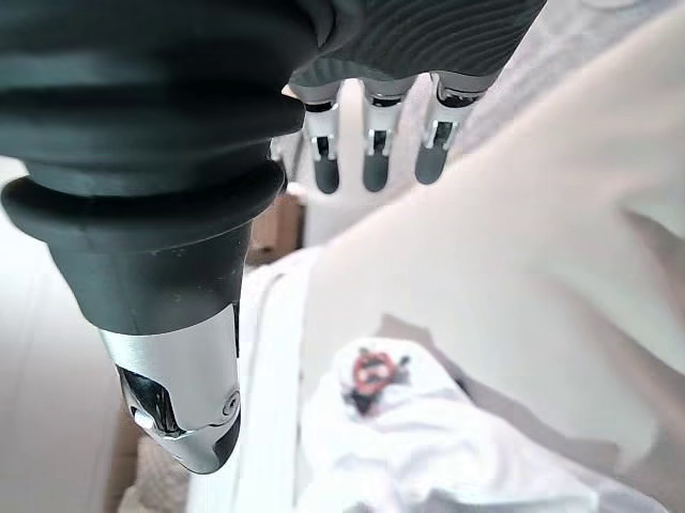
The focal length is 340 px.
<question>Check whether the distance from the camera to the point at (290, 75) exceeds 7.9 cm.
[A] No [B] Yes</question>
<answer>[A] No</answer>
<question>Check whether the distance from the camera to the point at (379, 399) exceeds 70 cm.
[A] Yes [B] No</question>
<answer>[B] No</answer>
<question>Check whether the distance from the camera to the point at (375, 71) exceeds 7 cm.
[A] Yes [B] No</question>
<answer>[A] Yes</answer>
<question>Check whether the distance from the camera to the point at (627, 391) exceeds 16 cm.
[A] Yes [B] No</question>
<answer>[A] Yes</answer>
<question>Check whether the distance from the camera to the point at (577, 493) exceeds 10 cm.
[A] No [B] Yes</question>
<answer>[B] Yes</answer>
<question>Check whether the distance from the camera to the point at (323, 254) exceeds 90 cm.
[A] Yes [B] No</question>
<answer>[B] No</answer>
